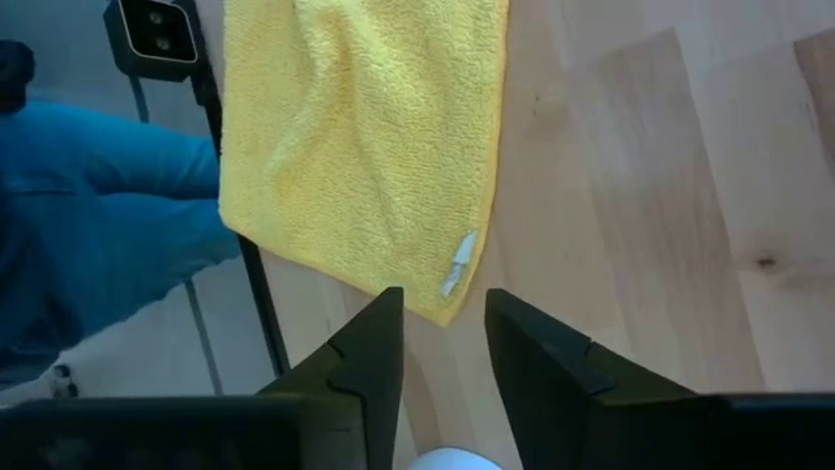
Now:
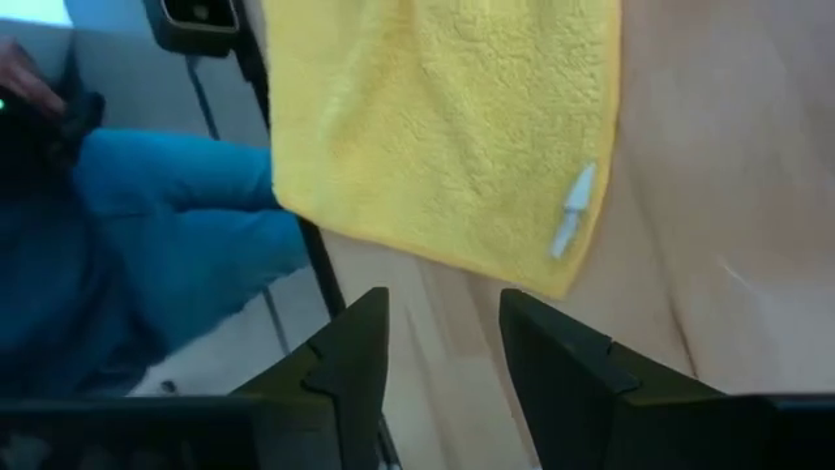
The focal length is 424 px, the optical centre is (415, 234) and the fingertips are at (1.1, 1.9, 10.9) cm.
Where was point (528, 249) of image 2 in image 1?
[426, 287]
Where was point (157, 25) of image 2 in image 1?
[119, 51]
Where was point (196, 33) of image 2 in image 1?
[156, 61]
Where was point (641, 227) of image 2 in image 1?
[502, 282]
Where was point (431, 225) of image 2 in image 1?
[353, 258]
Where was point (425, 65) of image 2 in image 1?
[359, 136]
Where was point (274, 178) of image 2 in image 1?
[220, 200]
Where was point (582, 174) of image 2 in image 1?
[467, 238]
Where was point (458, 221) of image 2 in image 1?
[375, 258]
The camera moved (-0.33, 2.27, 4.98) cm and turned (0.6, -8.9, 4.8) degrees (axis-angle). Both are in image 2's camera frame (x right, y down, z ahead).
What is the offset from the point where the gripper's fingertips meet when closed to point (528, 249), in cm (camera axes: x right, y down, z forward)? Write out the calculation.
Match in image 1: (426, 287)
Lens distortion: small
With the camera's turn undone = (426, 287) rotated by (-0.6, 8.9, -4.8) degrees = (497, 289)
Disparity in y = 289 - 249 = 40 px
Pixels from centre = 289 - 234 = 55 px
Depth = (focal length × move down - pixels from centre × move ahead) / disparity = (424 × 2.27 - 55 × 4.98) / 40 = (962.48 - 273.9) / 40 = 688.58 / 40 = 17.2 cm
Right of the camera = (x - centre x) × depth / focal length = (528 - 415) × 17.2 / 424 = 4.6 cm
Down from the camera = (y - centre y) × depth / focal length = (249 - 234) × 17.2 / 424 = 0.6 cm
From the fingertips = (right, down, depth) - fingertips = (4.6, 0.6, 17.2) - (1.1, 1.9, 10.9) = (3.5, -1.3, 6.3) cm
Between the fingers? no
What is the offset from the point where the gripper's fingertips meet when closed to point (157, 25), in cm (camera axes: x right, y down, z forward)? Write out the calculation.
Match in image 1: (119, 51)
Lens distortion: small
With the camera's turn undone = (119, 51) rotated by (-0.6, 8.9, -4.8) degrees = (197, 93)
Disparity in y = 93 - 25 = 68 px
Pixels from centre = 93 - 234 = -141 px
Depth = (focal length × move down - pixels from centre × move ahead) / disparity = (424 × 2.27 - (-141) × 4.98) / 68 = (962.48 - (-702.18)) / 68 = 1664.66 / 68 = 24.5 cm
Right of the camera ≈ -15.2 cm
Down from the camera ≈ -12.2 cm
From the fingertips = (right, down, depth) - fingertips = (-15.2, -12.2, 24.5) - (1.1, 1.9, 10.9) = (-16.3, -14.1, 13.6) cm
Between the fingers? no
